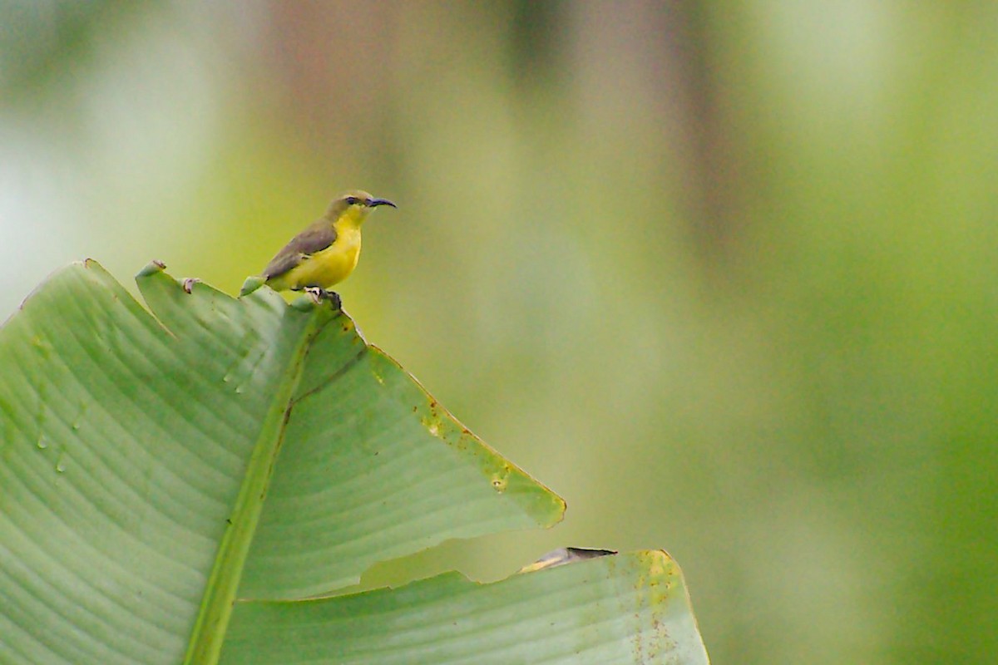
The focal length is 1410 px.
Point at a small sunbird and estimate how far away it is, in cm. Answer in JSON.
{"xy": [321, 249], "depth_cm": 70.7}
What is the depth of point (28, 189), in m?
0.843
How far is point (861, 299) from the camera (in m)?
0.796
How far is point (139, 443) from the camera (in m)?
0.500
